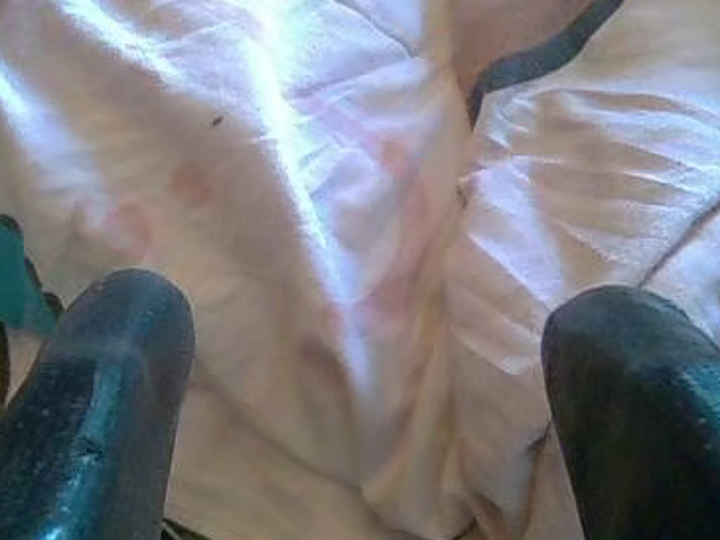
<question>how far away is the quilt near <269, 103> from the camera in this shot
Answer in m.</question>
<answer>It's 0.248m away.</answer>
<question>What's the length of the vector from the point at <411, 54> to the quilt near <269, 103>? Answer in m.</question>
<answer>About 0.057m, straight-line.</answer>
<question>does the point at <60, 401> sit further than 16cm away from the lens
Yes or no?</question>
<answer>no</answer>
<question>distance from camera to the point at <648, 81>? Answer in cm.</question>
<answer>The camera is 23.5cm from the point at <648, 81>.</answer>
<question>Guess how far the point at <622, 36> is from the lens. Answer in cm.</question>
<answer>It's roughly 24.9cm from the lens.</answer>
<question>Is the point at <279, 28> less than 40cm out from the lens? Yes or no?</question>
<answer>yes</answer>
